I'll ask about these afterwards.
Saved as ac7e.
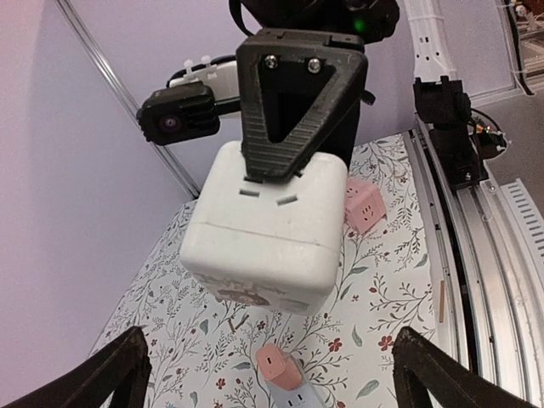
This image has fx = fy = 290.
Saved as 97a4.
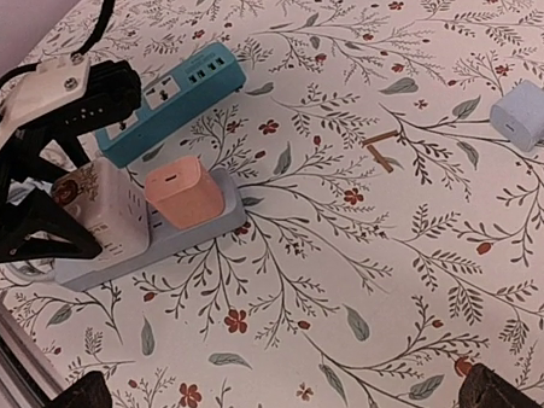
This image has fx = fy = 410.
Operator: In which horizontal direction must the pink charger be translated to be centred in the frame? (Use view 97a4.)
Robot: right
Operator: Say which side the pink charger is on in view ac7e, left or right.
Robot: right
